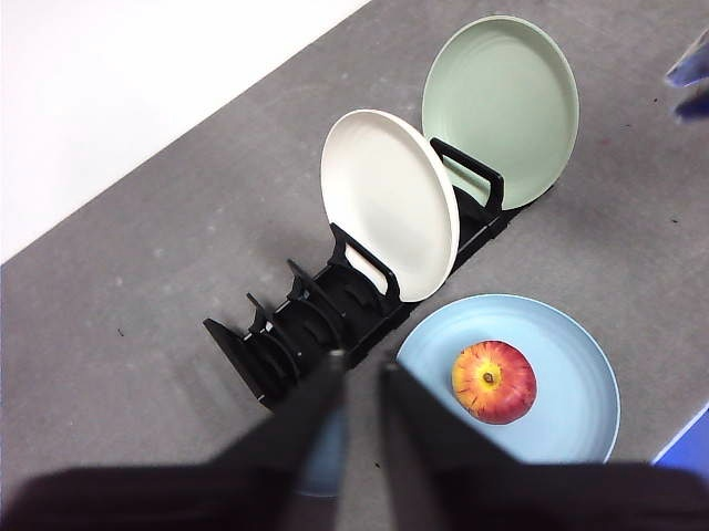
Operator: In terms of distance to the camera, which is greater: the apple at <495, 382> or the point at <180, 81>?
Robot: the point at <180, 81>
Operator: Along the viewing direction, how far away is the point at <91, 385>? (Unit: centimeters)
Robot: around 60.7 cm
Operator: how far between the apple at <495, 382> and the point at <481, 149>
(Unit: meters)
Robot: around 0.284 m
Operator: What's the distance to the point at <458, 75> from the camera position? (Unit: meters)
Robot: around 0.568 m
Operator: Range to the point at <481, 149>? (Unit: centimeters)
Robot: around 58.1 cm
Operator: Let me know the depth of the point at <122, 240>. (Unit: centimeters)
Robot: around 73.6 cm
